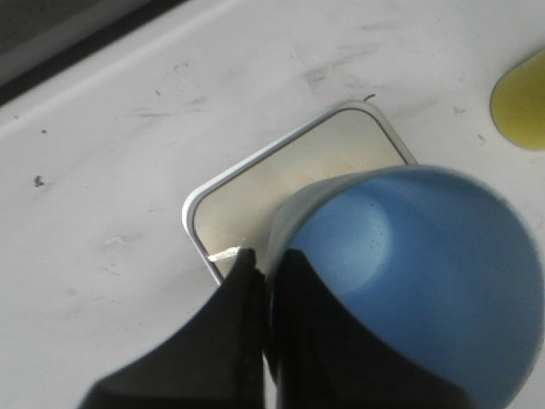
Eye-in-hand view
Of the spot at pixel (342, 73) and the spot at pixel (278, 230), the shallower in depth is the spot at pixel (278, 230).
The actual distance between the spot at pixel (14, 32) and the spot at pixel (278, 230) is close to 184 mm.
The depth gap between the spot at pixel (14, 32) and the farther spot at pixel (289, 113) is 64 mm.
